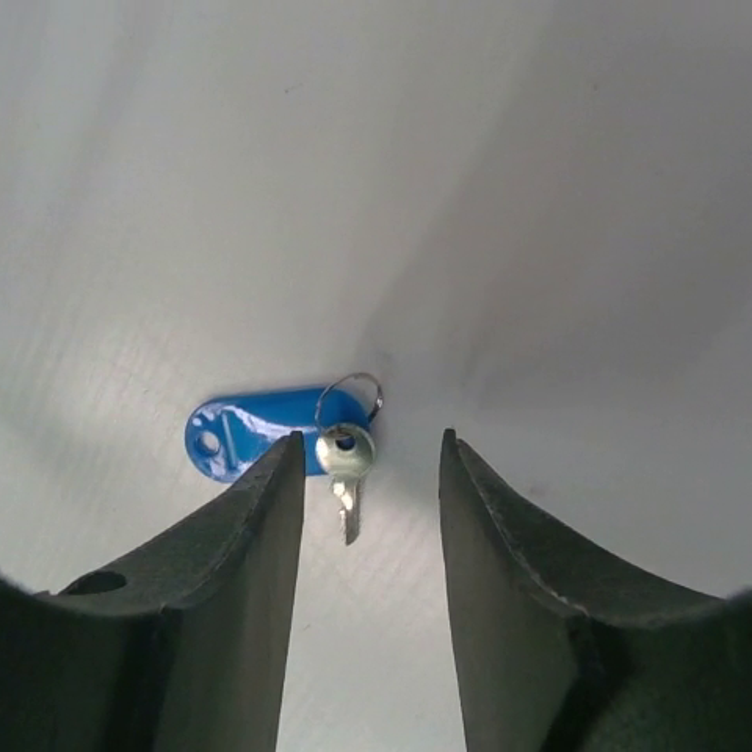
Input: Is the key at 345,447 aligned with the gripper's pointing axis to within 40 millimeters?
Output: yes
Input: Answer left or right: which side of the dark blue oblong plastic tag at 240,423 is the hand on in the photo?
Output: right
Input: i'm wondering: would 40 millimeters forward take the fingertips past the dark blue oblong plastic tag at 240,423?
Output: yes
